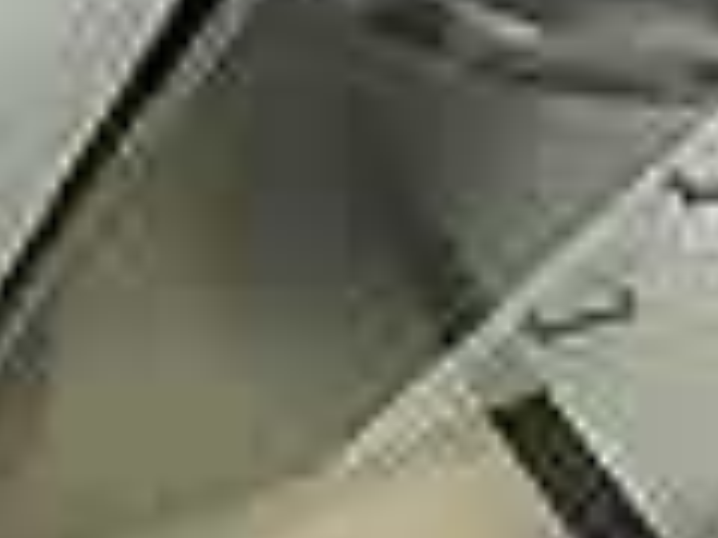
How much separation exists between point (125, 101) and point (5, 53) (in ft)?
0.249

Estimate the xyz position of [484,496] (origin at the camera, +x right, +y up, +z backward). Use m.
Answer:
(0.175, -0.319, -1.582)

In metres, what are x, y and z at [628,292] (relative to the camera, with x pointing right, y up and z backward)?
(0.332, -0.027, -1.375)

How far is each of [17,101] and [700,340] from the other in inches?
46.48

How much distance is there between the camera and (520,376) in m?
1.480

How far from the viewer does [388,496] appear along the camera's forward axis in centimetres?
146.8

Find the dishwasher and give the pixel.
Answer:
[436,221]

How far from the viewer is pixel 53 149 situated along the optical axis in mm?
470

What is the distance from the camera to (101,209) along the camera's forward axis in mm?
513

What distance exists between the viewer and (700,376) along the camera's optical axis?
1.455 meters

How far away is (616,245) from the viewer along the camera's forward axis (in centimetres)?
115.9

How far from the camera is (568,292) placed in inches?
47.77

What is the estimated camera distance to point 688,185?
3.608ft
